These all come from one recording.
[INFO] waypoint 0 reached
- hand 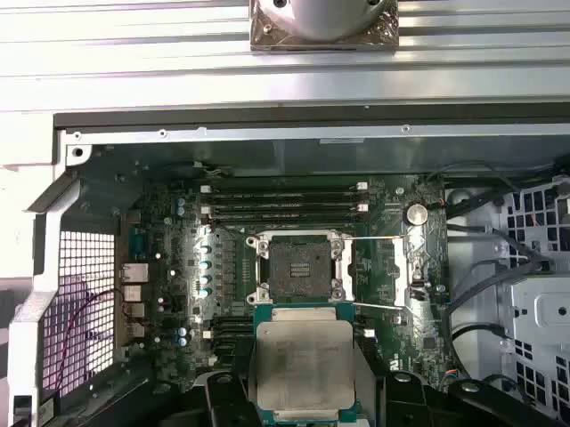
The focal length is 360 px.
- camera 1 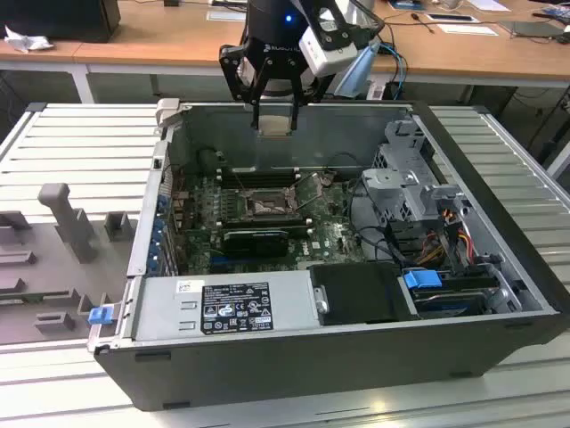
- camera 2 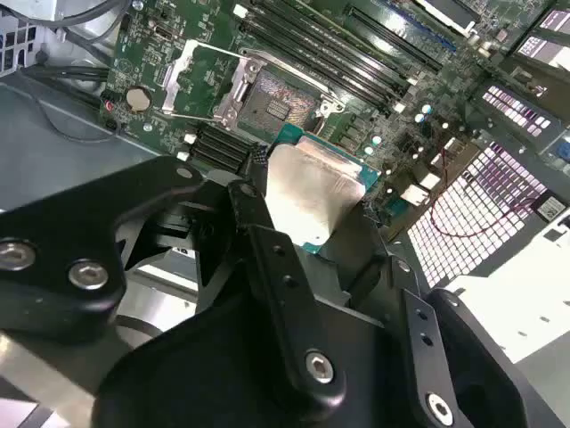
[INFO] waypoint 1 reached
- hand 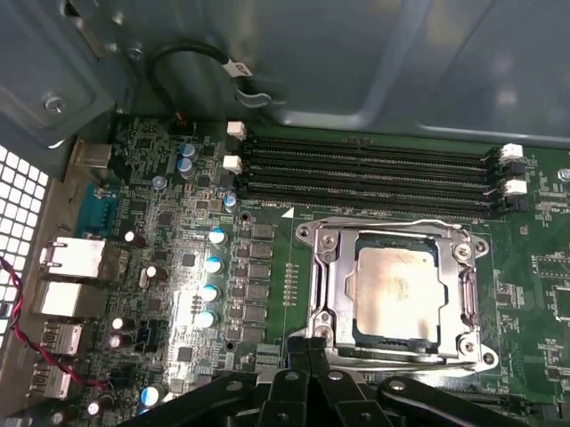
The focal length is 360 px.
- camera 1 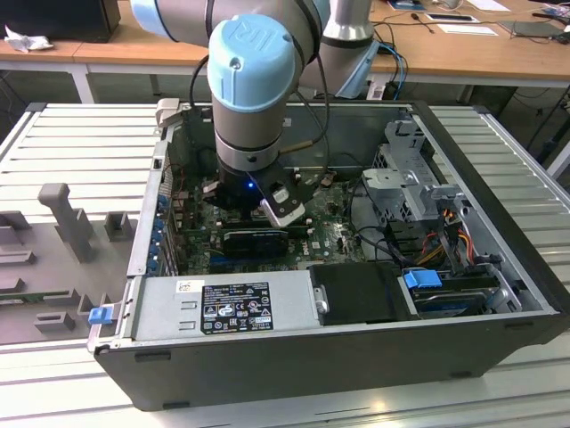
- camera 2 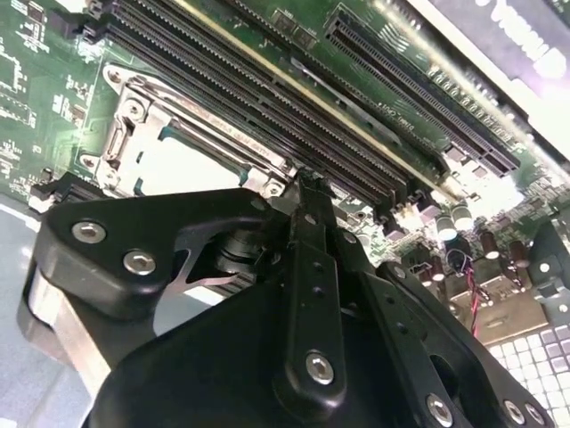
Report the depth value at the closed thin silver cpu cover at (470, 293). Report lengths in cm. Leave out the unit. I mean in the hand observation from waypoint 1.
17.4
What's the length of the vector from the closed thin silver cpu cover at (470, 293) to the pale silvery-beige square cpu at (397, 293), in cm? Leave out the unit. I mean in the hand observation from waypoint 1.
3.7
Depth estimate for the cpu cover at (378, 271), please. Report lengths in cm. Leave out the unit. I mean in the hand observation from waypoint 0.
33.9
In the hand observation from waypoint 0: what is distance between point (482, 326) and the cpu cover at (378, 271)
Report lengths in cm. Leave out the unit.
11.5
